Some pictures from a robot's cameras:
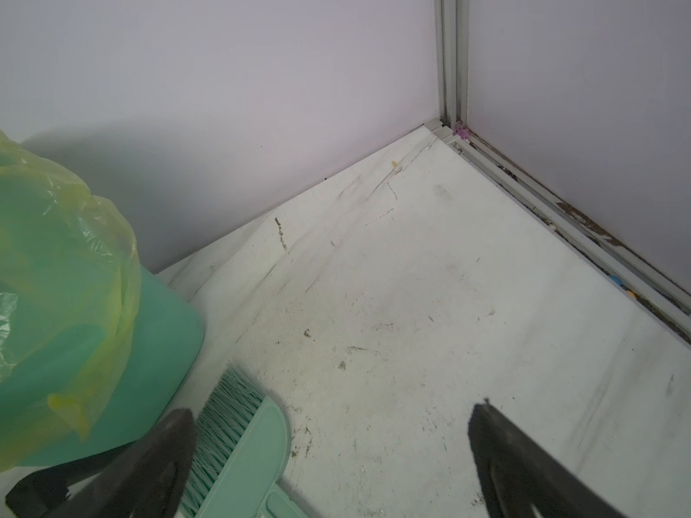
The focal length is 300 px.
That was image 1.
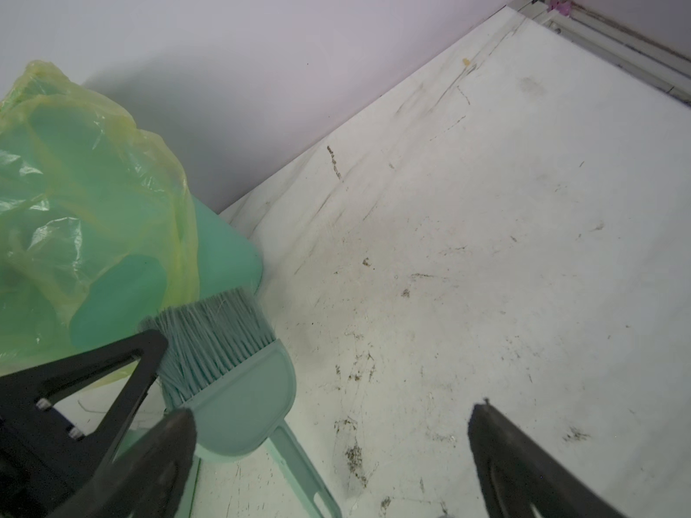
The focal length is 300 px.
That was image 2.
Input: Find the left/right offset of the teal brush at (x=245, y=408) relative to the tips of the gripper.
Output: left: 5.5 centimeters
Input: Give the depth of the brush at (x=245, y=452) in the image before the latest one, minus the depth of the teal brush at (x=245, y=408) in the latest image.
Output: 8.9 centimeters
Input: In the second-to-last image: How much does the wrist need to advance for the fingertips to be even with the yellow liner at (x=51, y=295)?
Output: 10.7 centimeters
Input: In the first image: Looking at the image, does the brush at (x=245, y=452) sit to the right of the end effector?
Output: no
